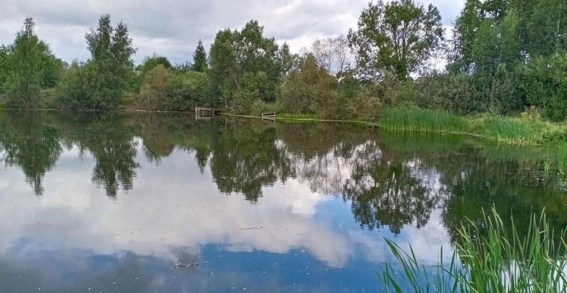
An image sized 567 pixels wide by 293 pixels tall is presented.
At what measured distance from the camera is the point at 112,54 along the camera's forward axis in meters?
39.6

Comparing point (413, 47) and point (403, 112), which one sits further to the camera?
point (413, 47)

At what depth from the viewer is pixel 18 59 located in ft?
124

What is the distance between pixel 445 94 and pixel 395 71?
8798mm

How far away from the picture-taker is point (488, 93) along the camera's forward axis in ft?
67.1

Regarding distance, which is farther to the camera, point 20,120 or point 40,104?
point 40,104

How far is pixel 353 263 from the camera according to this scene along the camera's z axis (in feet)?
15.2

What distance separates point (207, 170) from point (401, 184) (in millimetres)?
4916

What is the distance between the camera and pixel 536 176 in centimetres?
964

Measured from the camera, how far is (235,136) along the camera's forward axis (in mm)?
17578

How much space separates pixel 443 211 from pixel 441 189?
5.47 ft

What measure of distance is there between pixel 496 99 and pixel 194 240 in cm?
1990

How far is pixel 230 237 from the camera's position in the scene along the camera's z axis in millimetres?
5316

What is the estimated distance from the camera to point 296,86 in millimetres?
30188

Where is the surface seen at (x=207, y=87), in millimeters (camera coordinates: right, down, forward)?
(-8147, -6258, 39375)

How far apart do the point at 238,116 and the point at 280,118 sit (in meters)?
4.47

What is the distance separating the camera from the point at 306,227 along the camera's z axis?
19.2 ft

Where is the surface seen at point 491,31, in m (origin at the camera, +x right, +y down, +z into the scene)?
(12.45, -6.87, 22.06)

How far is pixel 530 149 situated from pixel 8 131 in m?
23.0

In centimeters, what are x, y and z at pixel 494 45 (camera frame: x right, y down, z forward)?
(1237, -593, 2164)

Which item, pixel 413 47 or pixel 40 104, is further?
pixel 40 104

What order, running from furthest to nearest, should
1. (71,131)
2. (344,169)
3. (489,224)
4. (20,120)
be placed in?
(20,120) > (71,131) > (344,169) > (489,224)

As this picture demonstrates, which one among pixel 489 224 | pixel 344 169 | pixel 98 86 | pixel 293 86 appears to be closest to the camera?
pixel 489 224
